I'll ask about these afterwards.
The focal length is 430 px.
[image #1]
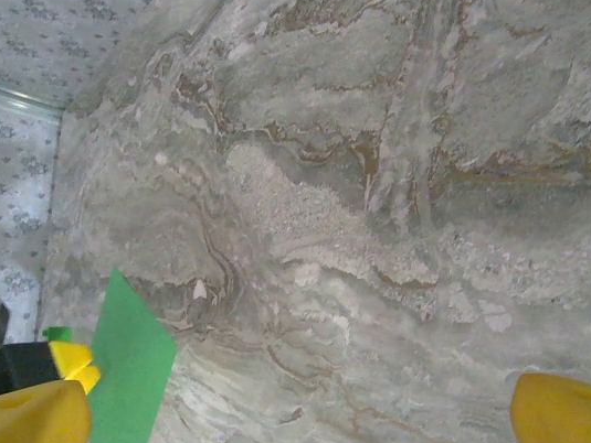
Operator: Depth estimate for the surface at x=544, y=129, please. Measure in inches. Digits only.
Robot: 7.6
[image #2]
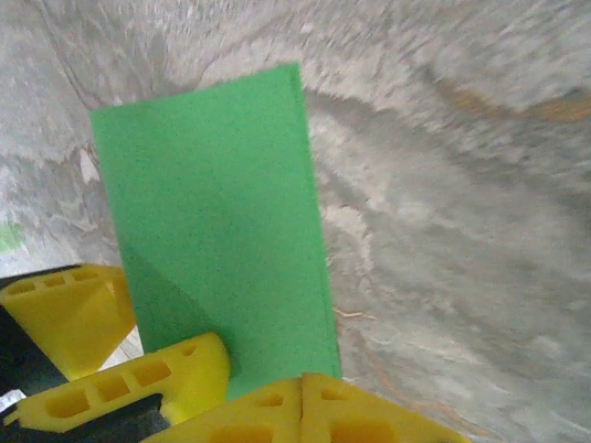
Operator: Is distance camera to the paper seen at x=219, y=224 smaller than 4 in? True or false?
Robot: False.
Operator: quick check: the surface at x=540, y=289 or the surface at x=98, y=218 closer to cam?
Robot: surface at x=540, y=289
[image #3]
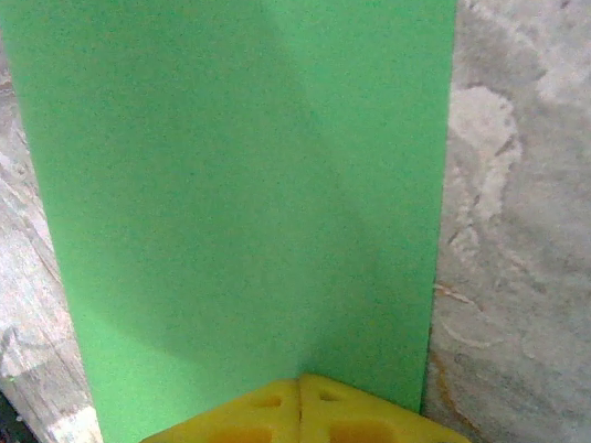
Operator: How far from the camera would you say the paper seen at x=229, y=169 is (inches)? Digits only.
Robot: 3.4
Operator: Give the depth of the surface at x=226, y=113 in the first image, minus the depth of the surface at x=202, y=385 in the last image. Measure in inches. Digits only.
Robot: 11.0
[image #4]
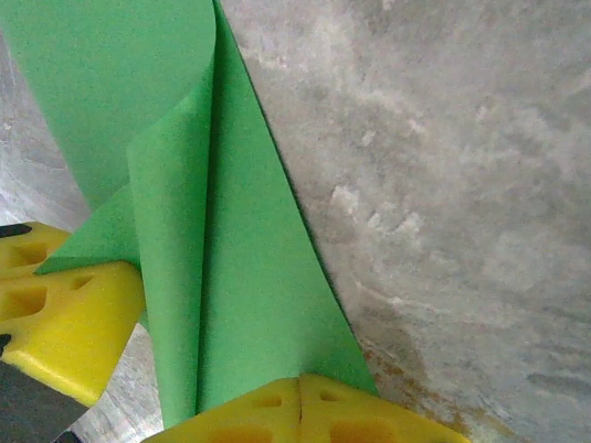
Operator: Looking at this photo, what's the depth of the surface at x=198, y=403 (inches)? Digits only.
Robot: 5.3
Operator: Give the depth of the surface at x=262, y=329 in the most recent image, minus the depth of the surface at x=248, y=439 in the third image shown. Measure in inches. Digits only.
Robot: 0.9
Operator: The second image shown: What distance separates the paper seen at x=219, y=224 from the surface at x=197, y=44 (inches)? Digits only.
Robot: 2.2
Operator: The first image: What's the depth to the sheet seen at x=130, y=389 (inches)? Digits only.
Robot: 17.6
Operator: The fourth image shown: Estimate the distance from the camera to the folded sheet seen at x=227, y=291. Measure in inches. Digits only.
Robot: 3.9
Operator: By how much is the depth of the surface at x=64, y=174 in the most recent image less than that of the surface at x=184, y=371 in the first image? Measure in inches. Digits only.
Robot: 8.5
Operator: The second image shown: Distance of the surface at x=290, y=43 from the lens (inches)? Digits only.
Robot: 4.3
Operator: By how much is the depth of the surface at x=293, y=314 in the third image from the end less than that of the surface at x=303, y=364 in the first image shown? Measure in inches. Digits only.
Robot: 5.7
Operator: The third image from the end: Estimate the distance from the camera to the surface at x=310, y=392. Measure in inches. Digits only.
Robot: 3.2
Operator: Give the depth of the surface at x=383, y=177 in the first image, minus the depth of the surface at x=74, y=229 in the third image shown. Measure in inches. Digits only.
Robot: 3.9
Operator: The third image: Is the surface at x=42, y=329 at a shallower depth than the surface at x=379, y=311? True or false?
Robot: False.
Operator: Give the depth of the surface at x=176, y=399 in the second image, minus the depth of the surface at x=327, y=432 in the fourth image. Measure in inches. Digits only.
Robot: 2.1
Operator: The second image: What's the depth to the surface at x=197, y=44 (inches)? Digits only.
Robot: 5.3
